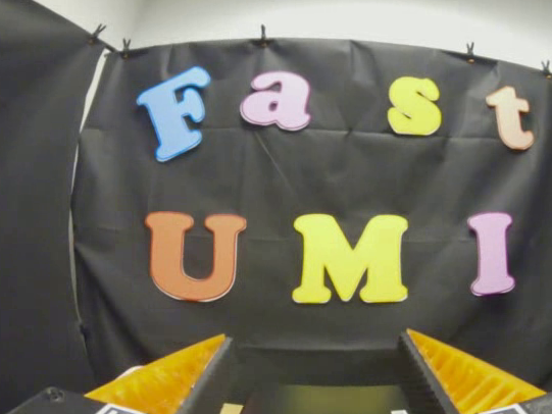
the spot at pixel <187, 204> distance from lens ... 970 millimetres
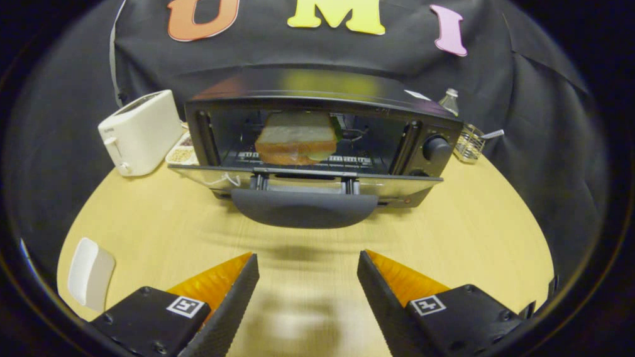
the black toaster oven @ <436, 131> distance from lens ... 194 millimetres
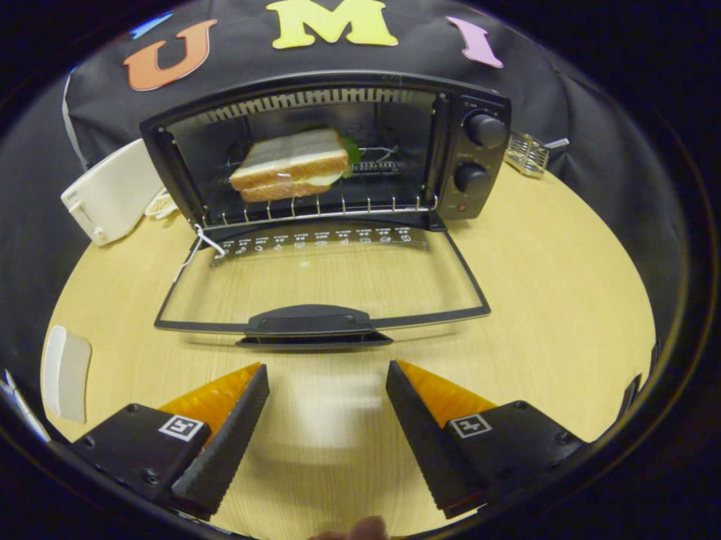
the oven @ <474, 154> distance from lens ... 181 millimetres
